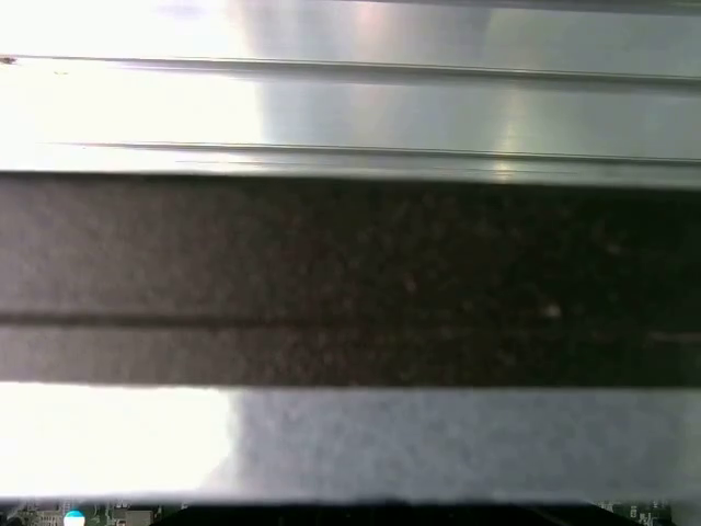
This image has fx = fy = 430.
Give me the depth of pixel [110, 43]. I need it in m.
Looks like 0.201 metres.
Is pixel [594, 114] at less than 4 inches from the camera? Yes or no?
no
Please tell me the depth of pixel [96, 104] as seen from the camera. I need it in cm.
I'd estimate 20.6 centimetres.
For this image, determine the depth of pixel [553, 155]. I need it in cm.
Somewhere near 21.1 centimetres.
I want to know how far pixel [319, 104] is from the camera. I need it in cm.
Approximately 20.8 centimetres.
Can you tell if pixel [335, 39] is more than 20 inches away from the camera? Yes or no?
no
